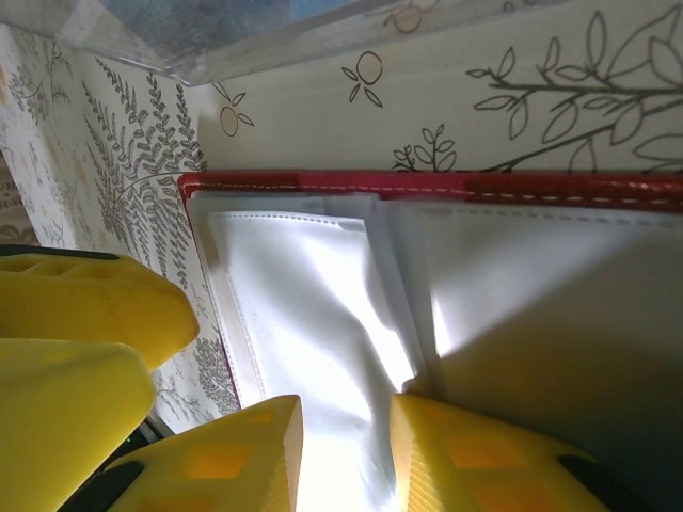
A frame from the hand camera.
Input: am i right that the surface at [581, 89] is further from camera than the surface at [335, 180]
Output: No.
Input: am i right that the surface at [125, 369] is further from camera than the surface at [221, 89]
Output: No.
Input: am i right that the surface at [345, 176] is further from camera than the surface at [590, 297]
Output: Yes.
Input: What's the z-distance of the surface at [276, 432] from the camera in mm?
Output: 72 mm.
